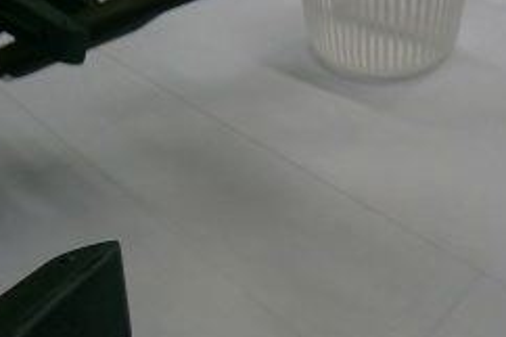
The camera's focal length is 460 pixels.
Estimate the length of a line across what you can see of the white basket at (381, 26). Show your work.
Physical size ≈ 11.6 cm
Edges: (308, 31), (456, 31)
Apparent size = 456 − 308 = 148 px
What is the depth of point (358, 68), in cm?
35.9
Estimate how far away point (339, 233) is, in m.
0.280
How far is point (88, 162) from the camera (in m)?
0.352
